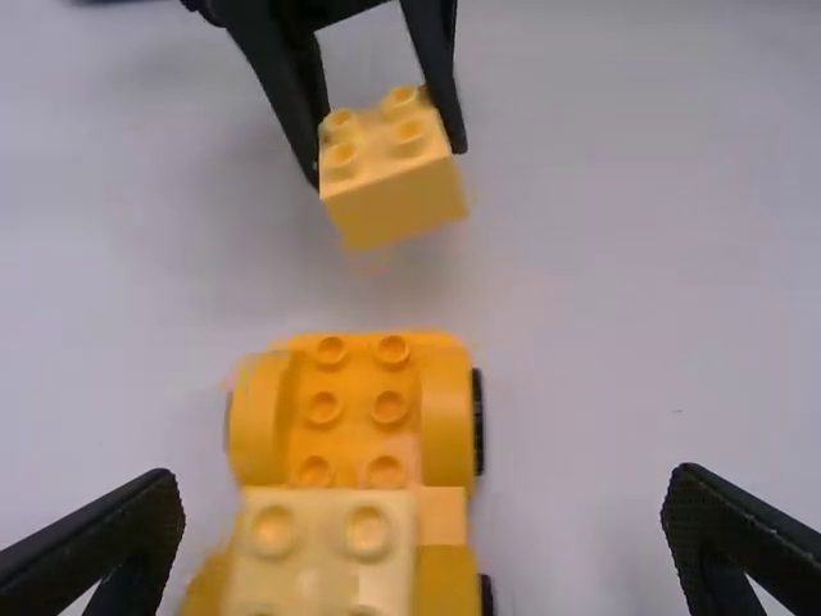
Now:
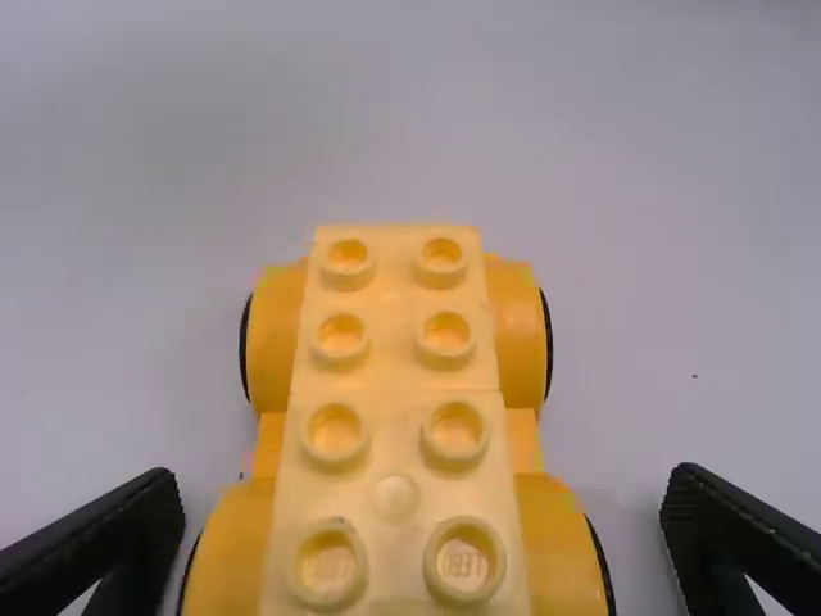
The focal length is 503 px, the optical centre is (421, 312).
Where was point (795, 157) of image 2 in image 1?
[771, 184]
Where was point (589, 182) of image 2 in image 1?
[571, 224]
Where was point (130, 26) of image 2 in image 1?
[155, 91]
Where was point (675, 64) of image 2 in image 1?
[660, 90]
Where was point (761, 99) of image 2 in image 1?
[742, 123]
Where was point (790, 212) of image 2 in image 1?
[761, 243]
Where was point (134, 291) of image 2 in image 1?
[175, 354]
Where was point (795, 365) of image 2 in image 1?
[752, 397]
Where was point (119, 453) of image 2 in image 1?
hidden
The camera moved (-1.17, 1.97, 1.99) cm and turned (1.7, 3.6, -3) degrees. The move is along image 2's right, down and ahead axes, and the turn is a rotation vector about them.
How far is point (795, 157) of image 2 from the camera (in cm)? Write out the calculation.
In image 1: (771, 184)
Lens distortion: small
With the camera's turn undone = (771, 184) rotated by (-1.7, -3.6, 3) degrees = (729, 221)
Parallax in x = 729 - 795 = -66 px
Pixels from centre = 729 - 421 = 308 px
Depth = (focal length * move right - pixels from centre * move ahead) / parallax = (503 * (-1.17) - 308 * 1.99) / (-66) = (-588.51 - 612.92) / (-66) = -1201.43 / (-66) = 18.2 cm
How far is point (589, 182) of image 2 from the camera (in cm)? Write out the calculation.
In image 1: (571, 224)
Lens distortion: small
With the camera's turn undone = (571, 224) rotated by (-1.7, -3.6, 3) degrees = (540, 248)
Parallax in y = 248 - 182 = 66 px
Pixels from centre = 248 - 312 = -64 px
Depth = (focal length * move down - pixels from centre * move ahead) / parallax = (503 * 1.97 - (-64) * 1.99) / 66 = (990.91 - (-127.36)) / 66 = 1118.27 / 66 = 16.9 cm
